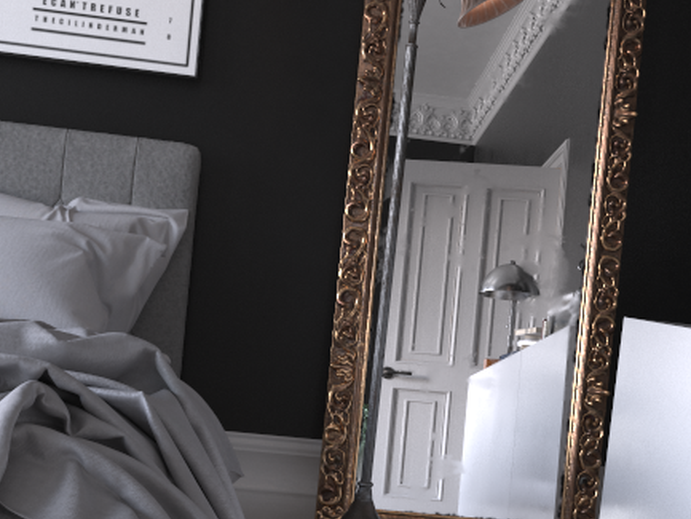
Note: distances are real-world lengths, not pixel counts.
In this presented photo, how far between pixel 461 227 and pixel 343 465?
92cm

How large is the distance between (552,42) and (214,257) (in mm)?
1399

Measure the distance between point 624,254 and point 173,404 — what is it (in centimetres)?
275

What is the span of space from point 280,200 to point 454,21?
33.9 inches

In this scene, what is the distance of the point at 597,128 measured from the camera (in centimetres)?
501

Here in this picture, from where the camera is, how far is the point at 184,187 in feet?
15.9

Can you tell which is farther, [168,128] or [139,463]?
[168,128]

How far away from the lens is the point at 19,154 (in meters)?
4.80

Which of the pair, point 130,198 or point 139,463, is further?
point 130,198

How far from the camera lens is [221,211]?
501cm

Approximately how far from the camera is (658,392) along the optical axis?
13.4 ft

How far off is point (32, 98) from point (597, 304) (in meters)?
2.06

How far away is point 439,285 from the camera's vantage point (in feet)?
16.1

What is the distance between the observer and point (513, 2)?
5.02 meters

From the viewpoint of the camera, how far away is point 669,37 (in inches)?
201

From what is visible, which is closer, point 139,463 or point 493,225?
point 139,463

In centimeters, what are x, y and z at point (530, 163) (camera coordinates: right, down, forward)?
(65, -33, 498)

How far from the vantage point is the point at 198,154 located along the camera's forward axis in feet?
16.0

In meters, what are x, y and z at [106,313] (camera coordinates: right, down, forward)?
(-0.74, 0.17, 4.42)

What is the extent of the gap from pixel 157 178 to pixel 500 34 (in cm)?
128

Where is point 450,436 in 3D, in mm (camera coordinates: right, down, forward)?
(366, 614, 4878)
